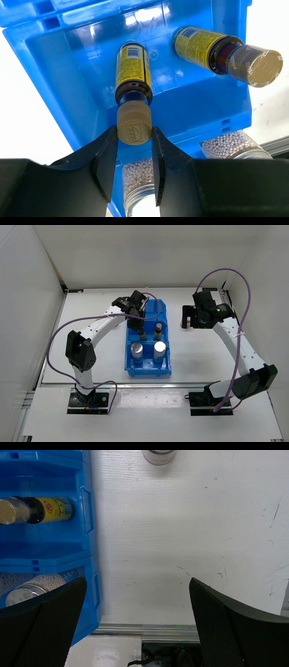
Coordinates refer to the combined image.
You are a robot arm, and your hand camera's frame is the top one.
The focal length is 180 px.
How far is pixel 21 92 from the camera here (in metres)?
0.26

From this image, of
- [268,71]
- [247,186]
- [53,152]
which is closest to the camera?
[247,186]

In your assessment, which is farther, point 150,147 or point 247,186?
point 150,147

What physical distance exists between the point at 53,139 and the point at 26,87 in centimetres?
9.9

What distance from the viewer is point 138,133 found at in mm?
140

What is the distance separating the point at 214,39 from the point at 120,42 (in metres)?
0.13

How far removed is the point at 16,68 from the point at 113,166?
8.49 inches

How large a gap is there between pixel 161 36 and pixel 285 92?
10.63 inches

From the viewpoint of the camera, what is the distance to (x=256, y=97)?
33.0cm

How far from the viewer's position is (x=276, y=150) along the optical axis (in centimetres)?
40.9

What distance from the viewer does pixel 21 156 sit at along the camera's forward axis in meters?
0.31

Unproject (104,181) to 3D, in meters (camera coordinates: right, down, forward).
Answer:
(-0.021, 0.041, 0.101)

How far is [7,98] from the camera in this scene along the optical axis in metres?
0.26

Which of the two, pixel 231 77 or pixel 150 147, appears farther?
pixel 231 77

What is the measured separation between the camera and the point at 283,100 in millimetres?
343

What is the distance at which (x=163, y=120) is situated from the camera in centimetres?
22.7

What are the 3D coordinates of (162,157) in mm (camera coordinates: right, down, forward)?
(10, 22, 83)
